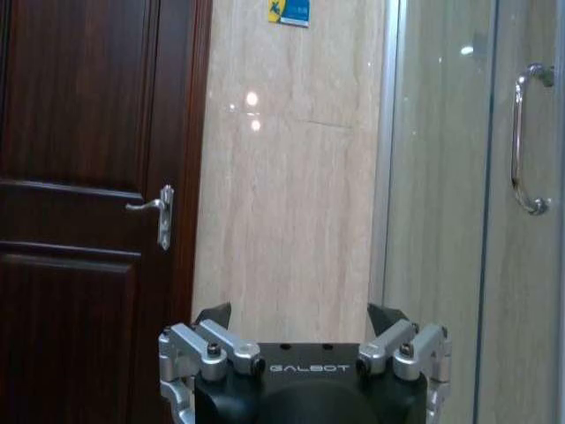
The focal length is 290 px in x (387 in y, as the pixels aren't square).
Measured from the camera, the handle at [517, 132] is 43.0 cm away.
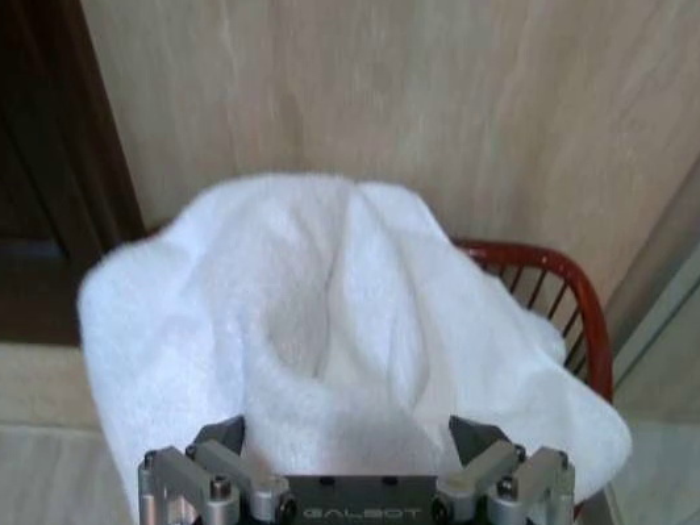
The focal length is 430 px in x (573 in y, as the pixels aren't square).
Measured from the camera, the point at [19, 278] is 65.3 cm away.
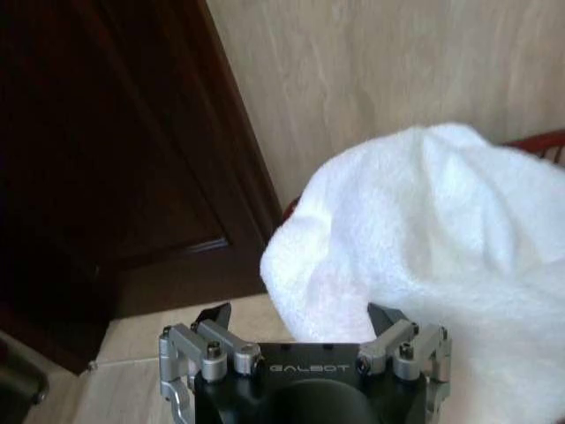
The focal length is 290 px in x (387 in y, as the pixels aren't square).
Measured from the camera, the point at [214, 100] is 36.2 cm away.
